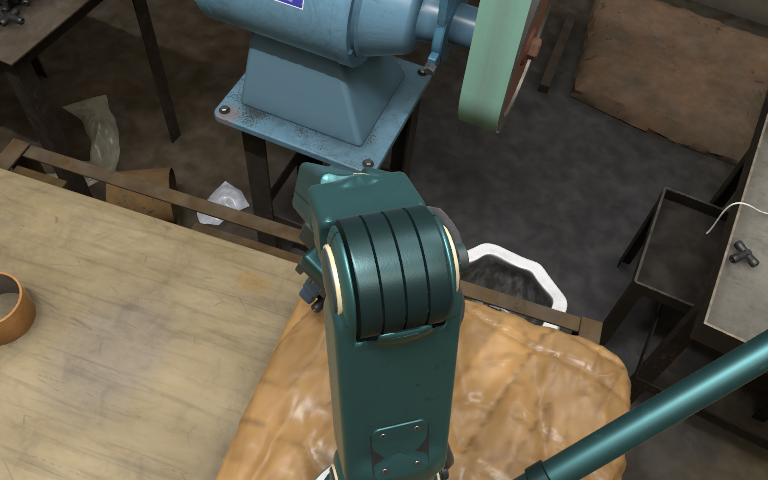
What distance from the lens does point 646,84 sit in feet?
5.474

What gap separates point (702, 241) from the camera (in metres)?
1.208

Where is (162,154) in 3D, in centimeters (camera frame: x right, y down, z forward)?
(-48.3, -18.6, 151.9)

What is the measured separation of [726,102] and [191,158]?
49.01 inches

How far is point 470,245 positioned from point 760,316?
2.169 feet

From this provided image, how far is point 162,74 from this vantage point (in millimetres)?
1398

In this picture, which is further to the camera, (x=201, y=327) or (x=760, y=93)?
(x=760, y=93)

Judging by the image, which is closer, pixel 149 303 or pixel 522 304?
pixel 149 303

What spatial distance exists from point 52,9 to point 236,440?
765 millimetres

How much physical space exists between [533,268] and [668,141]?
0.671m

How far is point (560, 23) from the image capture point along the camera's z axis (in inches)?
73.09

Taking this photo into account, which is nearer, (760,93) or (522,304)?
(522,304)

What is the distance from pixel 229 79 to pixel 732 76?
122.3 cm

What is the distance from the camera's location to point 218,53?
1.709 m

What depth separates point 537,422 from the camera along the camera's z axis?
2.509 feet

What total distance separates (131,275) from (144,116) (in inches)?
31.17

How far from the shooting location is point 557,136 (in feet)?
5.328

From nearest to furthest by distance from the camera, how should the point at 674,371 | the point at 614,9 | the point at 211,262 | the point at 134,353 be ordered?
1. the point at 134,353
2. the point at 211,262
3. the point at 674,371
4. the point at 614,9

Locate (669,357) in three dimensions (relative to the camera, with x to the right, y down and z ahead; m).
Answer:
(0.445, 0.183, 1.088)

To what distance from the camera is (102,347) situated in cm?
83.2

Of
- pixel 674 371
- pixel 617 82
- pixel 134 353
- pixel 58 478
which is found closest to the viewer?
pixel 58 478

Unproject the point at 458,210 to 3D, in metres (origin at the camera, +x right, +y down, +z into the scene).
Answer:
(0.159, -0.063, 1.484)

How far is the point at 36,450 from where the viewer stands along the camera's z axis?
2.495 ft
